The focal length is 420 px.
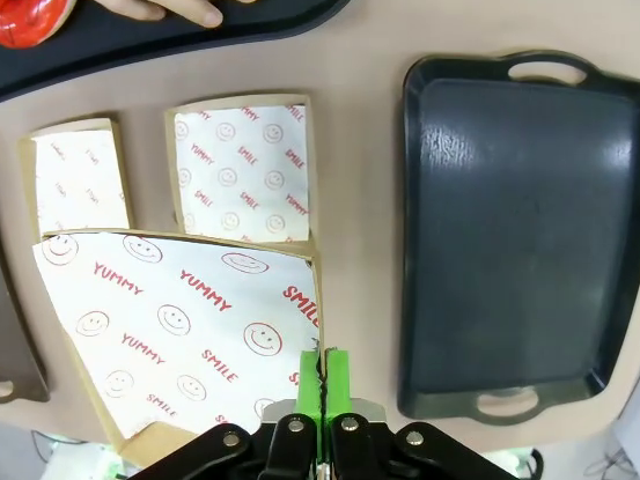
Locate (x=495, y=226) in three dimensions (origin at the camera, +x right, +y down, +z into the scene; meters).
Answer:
(0.174, -0.015, 0.393)

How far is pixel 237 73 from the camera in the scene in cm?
36.2

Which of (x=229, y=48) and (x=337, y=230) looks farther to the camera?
(x=337, y=230)

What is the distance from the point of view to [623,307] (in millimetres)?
403

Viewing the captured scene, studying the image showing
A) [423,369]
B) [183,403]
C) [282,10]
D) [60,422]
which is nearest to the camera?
[183,403]

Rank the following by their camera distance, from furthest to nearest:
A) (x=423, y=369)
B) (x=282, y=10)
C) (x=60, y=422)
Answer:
(x=60, y=422) > (x=423, y=369) > (x=282, y=10)

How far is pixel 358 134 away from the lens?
377 millimetres

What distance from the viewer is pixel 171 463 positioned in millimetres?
97

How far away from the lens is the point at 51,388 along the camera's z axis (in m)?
0.513

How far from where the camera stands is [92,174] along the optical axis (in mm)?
397

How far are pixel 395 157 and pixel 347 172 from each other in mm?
47

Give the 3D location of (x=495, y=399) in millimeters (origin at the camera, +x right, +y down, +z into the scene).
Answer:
(219, 195, 464)

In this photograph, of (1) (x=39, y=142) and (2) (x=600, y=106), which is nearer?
(2) (x=600, y=106)

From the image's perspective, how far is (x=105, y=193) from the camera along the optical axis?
40.5cm

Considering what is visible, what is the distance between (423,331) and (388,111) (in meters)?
0.231

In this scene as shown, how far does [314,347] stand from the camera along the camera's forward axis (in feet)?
0.538

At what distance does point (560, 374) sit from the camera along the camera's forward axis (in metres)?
0.455

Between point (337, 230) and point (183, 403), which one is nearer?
point (183, 403)

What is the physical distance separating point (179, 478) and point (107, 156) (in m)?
0.381

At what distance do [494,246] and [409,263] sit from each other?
0.308 ft

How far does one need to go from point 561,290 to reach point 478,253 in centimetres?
11.9

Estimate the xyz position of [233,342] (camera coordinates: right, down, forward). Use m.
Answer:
(-0.036, 0.042, 0.167)

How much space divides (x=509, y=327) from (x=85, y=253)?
1.400 ft
